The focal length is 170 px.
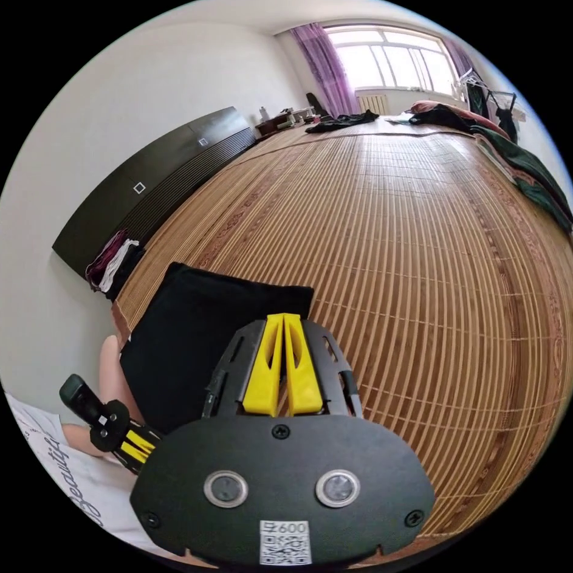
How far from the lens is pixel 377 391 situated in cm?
15.4

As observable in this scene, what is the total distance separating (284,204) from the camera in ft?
1.461

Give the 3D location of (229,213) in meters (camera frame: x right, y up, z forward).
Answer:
(-0.204, 0.264, 0.568)

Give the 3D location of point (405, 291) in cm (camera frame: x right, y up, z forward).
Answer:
(16.3, -0.6, 20.2)

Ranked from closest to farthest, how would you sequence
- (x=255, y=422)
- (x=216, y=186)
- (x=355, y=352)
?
(x=255, y=422) → (x=355, y=352) → (x=216, y=186)

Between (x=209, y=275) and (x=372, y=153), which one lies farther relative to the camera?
(x=372, y=153)

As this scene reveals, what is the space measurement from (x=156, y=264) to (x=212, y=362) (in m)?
0.638

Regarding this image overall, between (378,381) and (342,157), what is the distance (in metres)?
0.691

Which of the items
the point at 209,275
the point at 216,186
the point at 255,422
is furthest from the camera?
the point at 216,186

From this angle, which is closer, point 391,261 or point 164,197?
point 391,261

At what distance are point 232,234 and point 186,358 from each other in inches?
13.54

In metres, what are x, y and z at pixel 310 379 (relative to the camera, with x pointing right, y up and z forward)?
(0.010, -0.039, 0.066)

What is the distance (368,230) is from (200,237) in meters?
0.543

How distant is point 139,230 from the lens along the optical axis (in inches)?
43.71

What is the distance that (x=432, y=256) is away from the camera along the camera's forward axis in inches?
8.21

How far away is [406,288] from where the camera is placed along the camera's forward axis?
0.204 meters

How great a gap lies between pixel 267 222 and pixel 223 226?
184 mm

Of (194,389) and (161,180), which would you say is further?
(161,180)

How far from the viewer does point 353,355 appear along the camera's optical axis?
0.616ft

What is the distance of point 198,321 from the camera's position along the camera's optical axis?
0.294 m

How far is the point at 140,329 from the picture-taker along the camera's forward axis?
38.0 cm

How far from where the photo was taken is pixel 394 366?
0.161 m

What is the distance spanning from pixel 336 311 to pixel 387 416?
0.147 m
